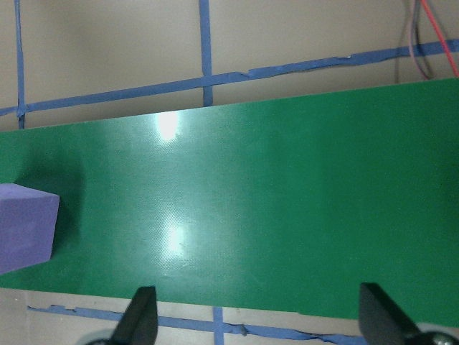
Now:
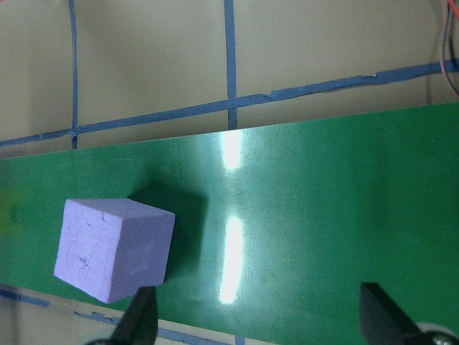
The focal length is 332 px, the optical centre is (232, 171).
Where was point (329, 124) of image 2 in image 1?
[319, 100]
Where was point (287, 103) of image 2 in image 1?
[265, 82]
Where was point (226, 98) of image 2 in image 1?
[201, 75]
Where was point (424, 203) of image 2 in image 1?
[406, 171]
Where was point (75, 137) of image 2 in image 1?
[22, 116]
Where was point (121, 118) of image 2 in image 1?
[80, 96]
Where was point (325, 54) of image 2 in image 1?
[302, 35]
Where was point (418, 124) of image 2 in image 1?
[401, 101]
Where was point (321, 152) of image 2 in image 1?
[312, 127]
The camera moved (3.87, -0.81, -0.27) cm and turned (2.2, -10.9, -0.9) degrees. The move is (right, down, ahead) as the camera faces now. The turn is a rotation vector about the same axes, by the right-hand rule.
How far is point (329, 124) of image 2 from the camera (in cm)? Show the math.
In image 1: (319, 100)
Lens distortion: small
Without the rotation = (319, 100) rotated by (-2.2, 10.9, 0.9) degrees = (391, 111)
Parallax in x = 391 − 329 = 62 px
Pixels from centre = 391 − 232 = 159 px
Depth = (focal length × move right − pixels from centre × move ahead) ÷ parallax = (332 × 3.87 − 159 × (-0.27)) ÷ 62 = (1284.84 − (-42.93)) ÷ 62 = 1327.77 ÷ 62 = 21.4 cm
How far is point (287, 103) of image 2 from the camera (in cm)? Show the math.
In image 1: (265, 82)
Lens distortion: small
Without the rotation = (265, 82) rotated by (-2.2, 10.9, 0.9) degrees = (332, 93)
Parallax in x = 332 − 287 = 45 px
Pixels from centre = 332 − 232 = 100 px
Depth = (focal length × move right − pixels from centre × move ahead) ÷ parallax = (332 × 3.87 − 100 × (-0.27)) ÷ 45 = (1284.84 − (-27)) ÷ 45 = 1311.84 ÷ 45 = 29.2 cm
